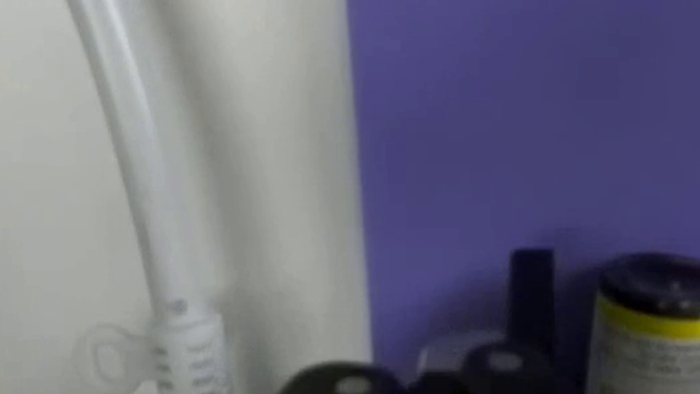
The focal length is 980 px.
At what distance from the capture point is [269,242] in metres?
0.187

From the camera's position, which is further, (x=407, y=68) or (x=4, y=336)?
(x=4, y=336)

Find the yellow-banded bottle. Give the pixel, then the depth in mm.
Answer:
[660, 381], 157 mm

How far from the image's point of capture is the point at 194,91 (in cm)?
18.1

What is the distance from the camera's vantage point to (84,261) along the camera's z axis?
193 millimetres

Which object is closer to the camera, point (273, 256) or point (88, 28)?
point (88, 28)

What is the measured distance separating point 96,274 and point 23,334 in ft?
0.063

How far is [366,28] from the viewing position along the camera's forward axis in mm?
172

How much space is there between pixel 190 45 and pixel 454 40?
4.6 centimetres

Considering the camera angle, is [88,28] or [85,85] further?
[85,85]

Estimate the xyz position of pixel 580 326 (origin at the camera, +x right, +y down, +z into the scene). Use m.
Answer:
(0.043, 0.025, 0.180)

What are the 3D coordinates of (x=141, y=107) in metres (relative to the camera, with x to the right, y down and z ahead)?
(-0.032, -0.014, 0.165)

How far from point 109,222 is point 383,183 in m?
0.051

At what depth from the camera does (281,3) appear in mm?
174

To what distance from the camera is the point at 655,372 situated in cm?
15.7

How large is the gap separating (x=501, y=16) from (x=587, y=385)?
0.067 meters

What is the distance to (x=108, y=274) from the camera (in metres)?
0.193

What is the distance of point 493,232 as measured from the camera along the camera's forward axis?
7.01 inches
